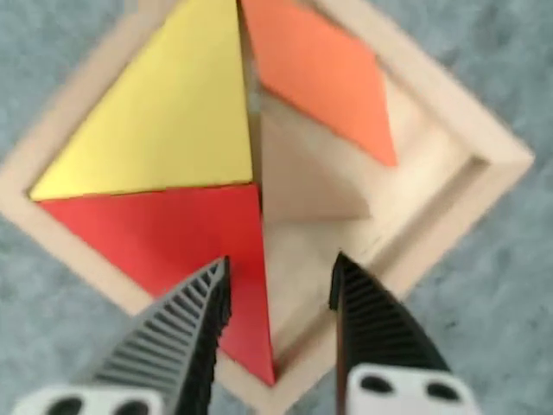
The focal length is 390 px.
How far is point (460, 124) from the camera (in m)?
0.12
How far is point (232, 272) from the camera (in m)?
0.13
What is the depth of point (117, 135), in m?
0.12
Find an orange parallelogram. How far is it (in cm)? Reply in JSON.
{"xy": [324, 73], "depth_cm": 11.6}
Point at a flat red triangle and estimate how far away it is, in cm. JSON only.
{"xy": [174, 228], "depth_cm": 12.4}
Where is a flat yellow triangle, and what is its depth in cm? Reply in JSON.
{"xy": [165, 121], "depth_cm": 11.8}
